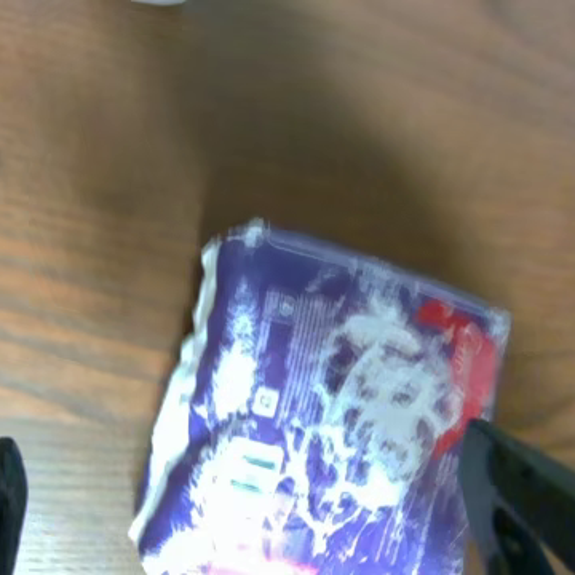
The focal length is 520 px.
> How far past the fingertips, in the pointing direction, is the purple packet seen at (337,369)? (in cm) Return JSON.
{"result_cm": 8.3}
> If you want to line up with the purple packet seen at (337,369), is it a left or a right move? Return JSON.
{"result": "right"}
